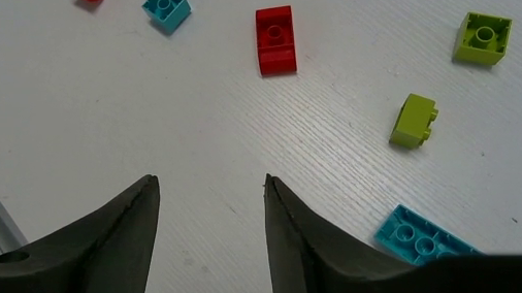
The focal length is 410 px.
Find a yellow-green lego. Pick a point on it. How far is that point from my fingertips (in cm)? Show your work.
Where the fingertips would meet: pixel (211, 186), depth: about 14.9 cm
Yellow-green lego: pixel (412, 130), depth: about 29.4 cm
Ahead = object depth - fingertip depth = 29.4 - 14.9 = 14.5 cm
Right of the fingertips: about 14.1 cm
Down from the fingertips: about -2.4 cm
Total distance = sqrt(ahead^2 + right^2 + down^2) = sqrt(14.5^2 + 14.1^2 + (-2.4)^2) = 20.4 cm
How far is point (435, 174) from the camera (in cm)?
31.0
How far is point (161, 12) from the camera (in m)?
0.39
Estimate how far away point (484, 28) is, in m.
0.31
